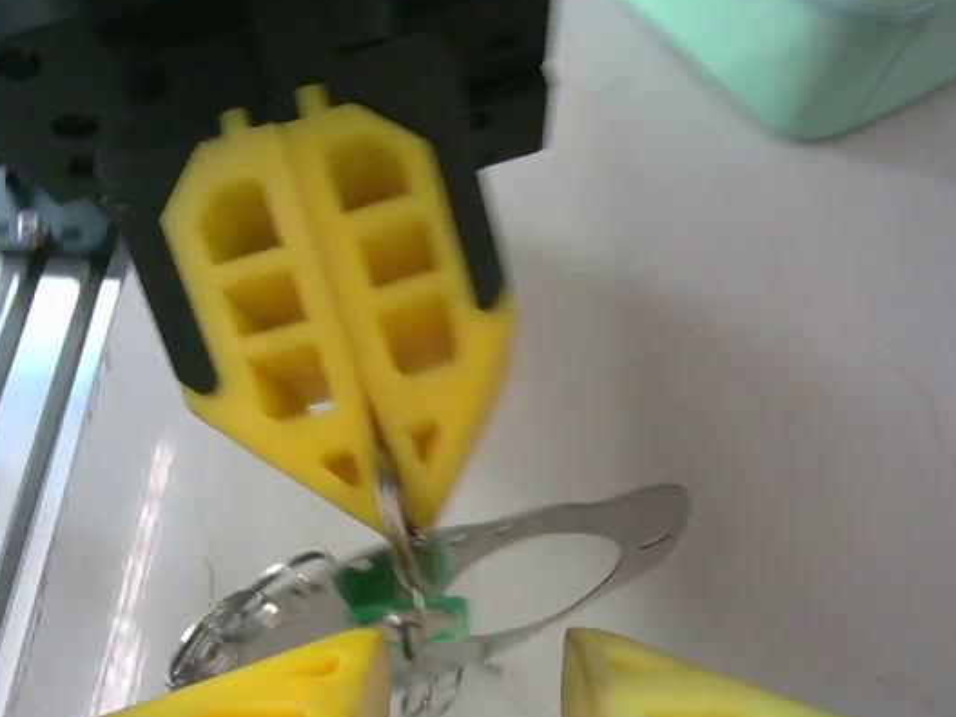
The mint green case seen at (819, 55): nearer than 0.9 metres to the end effector's fingertips? (Y/N)
Y
